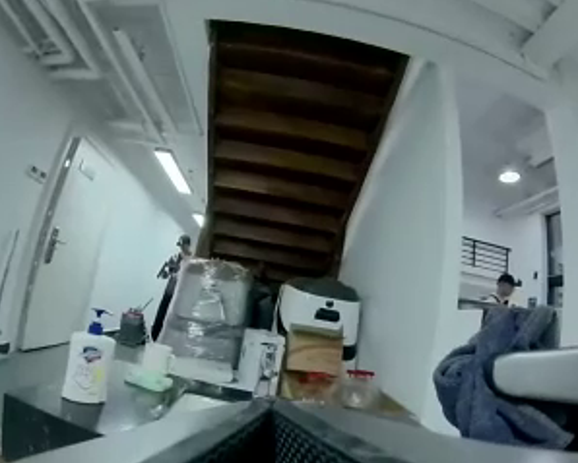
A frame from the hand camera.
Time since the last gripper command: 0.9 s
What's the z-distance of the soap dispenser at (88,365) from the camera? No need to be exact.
~0.5 meters.
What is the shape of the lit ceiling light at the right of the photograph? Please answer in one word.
Round
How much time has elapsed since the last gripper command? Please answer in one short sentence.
The time elapsed since the last gripper command is 0.9 s.
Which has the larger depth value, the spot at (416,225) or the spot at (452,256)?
The spot at (416,225).
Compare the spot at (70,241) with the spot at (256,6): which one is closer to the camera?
The spot at (256,6).
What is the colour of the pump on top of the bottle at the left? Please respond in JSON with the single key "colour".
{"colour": "blue"}
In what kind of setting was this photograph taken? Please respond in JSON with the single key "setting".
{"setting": "indoor area beneath a staircase"}
